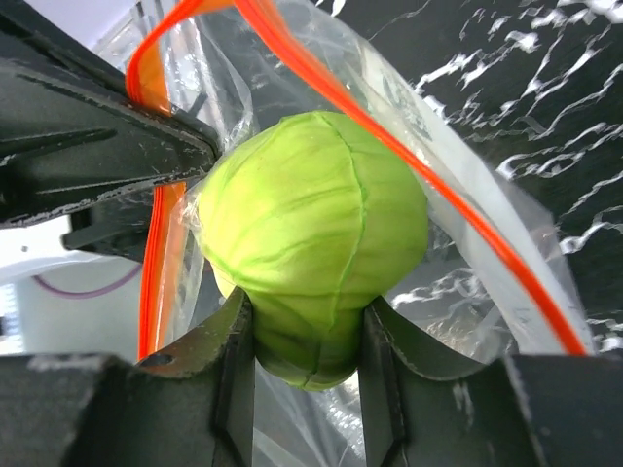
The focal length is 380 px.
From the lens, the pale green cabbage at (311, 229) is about 0.105m away.
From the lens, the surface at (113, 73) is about 0.130m away.
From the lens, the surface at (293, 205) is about 0.108m away.
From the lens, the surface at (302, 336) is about 0.111m away.
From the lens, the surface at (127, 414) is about 0.039m away.
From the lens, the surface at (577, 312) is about 0.255m away.
